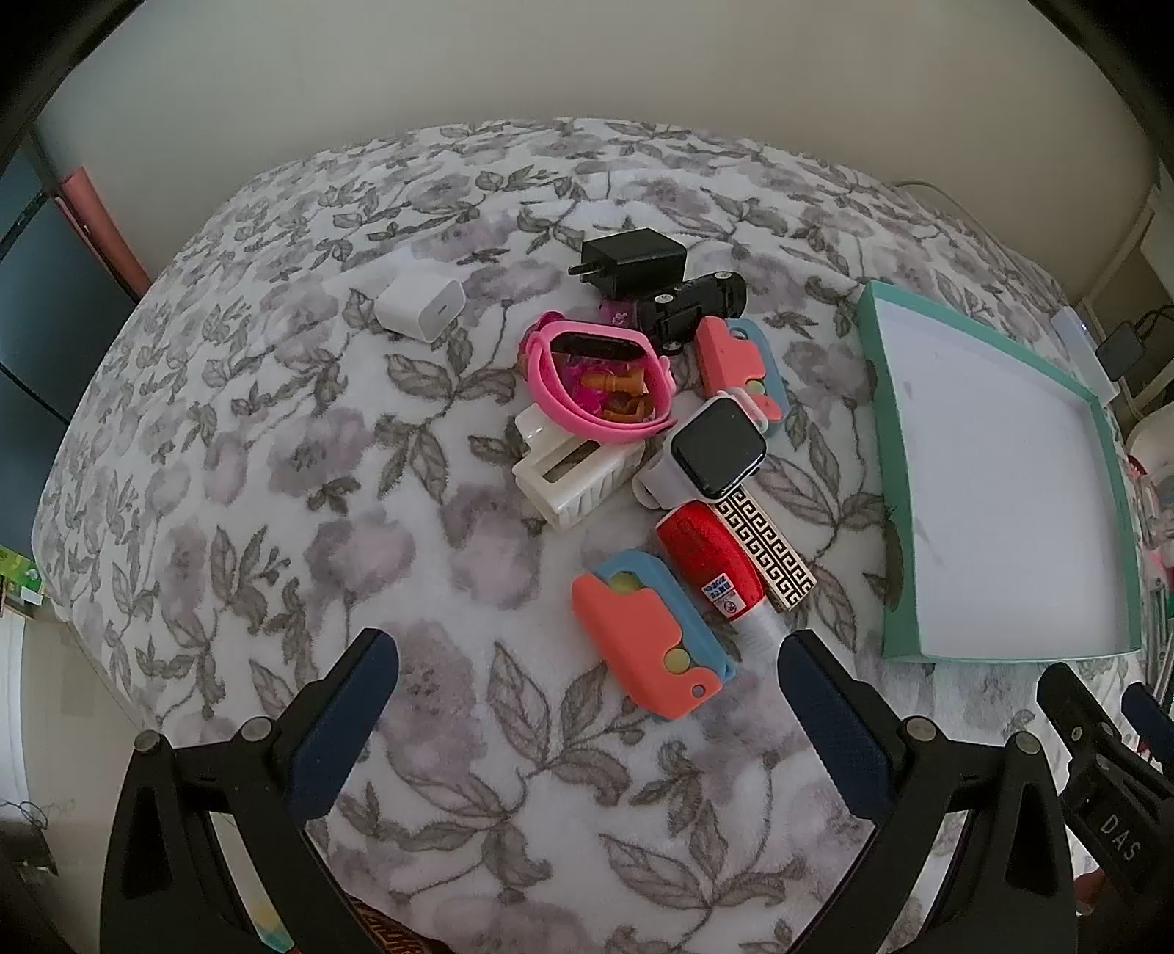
More than 1.8 cm wide: is that true of the smartwatch near (x=715, y=448)?
Options: Yes | No
Yes
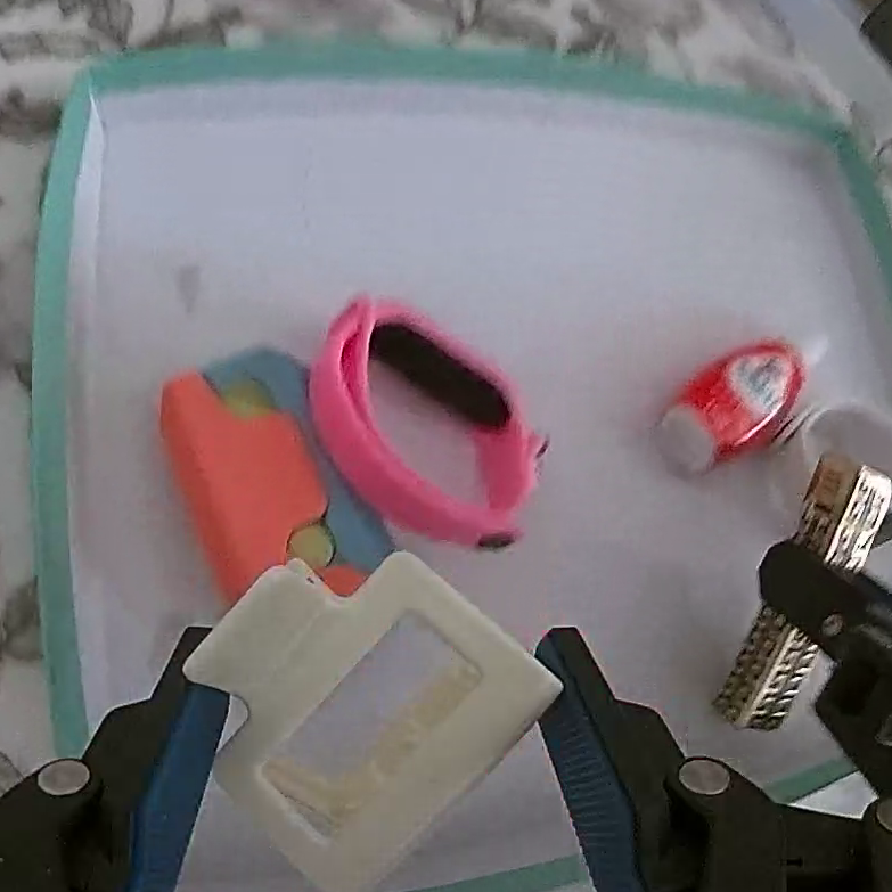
More than 9 cm wide: is that true of the pink watch near (x=381, y=333)?
Options: No | Yes
No
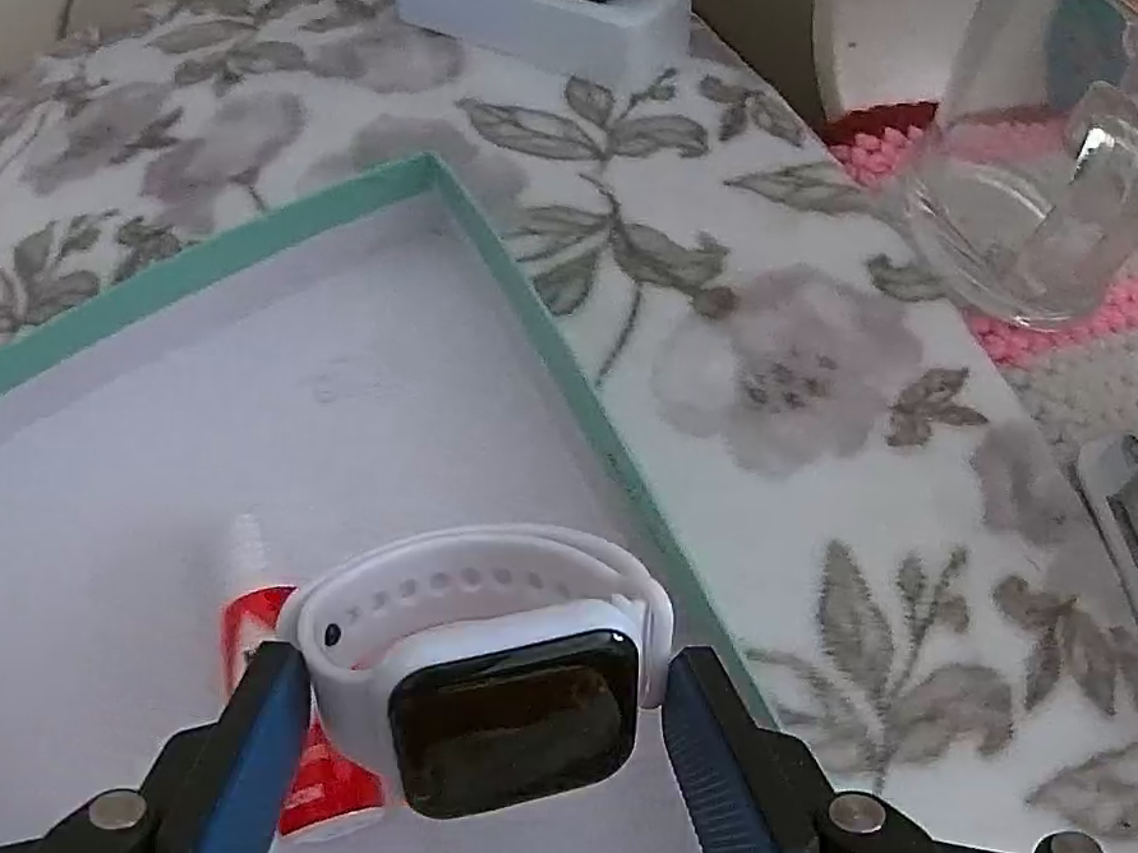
More than 3 cm wide: is that true of the white watch near (x=530, y=637)?
Options: No | Yes
Yes
